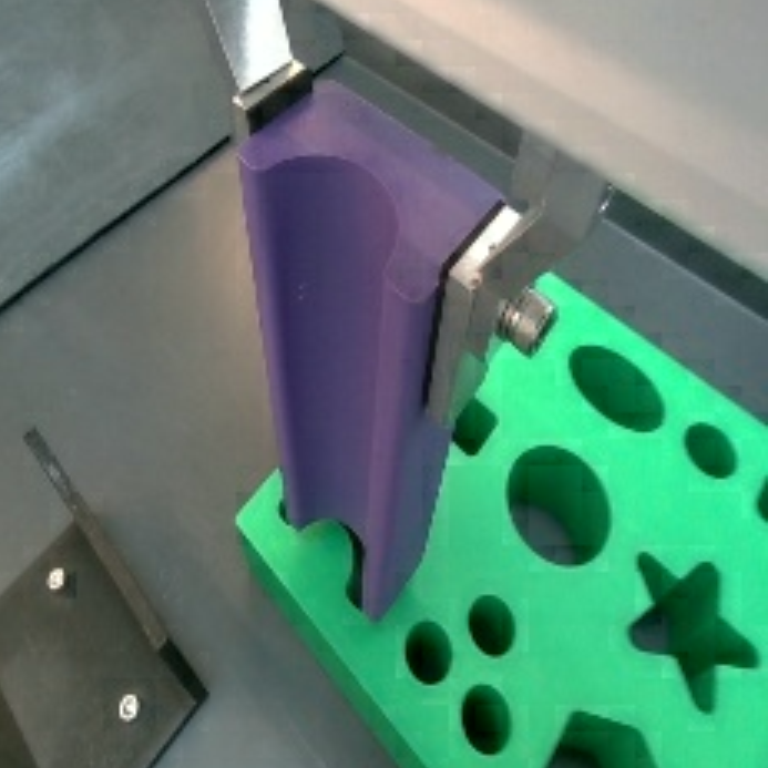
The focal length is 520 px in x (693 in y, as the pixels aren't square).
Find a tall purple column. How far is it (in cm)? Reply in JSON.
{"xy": [357, 217], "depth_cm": 12.9}
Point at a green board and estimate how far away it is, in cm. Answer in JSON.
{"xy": [593, 583], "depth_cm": 24.4}
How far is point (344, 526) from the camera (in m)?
0.259
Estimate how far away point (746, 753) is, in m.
0.211
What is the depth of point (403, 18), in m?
0.083
